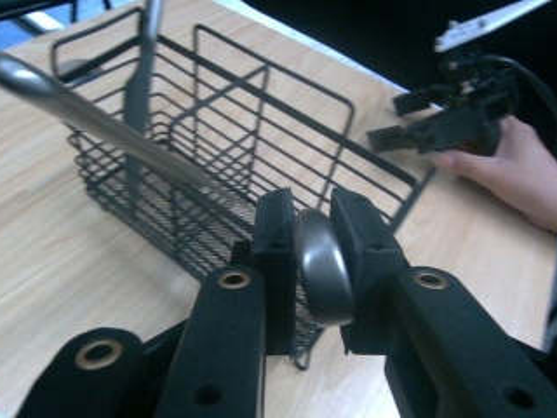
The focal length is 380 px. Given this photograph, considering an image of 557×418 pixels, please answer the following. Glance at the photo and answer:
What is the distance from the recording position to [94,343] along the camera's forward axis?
5.7 centimetres

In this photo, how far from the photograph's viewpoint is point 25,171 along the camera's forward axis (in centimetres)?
32.1

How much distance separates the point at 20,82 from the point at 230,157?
0.933ft

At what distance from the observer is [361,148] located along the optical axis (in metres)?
0.207

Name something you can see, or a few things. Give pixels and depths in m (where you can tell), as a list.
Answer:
- metal utensil (98, 119): 0.099 m
- black wire basket (281, 131)

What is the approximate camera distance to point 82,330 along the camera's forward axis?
0.250 m

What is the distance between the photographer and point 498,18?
31.0cm

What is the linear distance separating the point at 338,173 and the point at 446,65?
0.135 metres

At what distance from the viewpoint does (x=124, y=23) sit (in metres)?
0.489

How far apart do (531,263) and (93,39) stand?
21.12 inches

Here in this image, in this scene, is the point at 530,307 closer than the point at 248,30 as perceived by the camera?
Yes

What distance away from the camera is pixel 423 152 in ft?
1.146

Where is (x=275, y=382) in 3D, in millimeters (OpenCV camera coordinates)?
(-2, 114, 249)

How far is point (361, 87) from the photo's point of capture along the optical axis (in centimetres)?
47.9

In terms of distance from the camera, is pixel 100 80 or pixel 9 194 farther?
pixel 100 80

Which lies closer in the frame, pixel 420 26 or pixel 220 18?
pixel 220 18

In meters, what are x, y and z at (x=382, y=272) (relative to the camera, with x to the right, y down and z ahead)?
(0.021, 0.013, 0.078)

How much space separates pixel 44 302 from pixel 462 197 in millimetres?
377
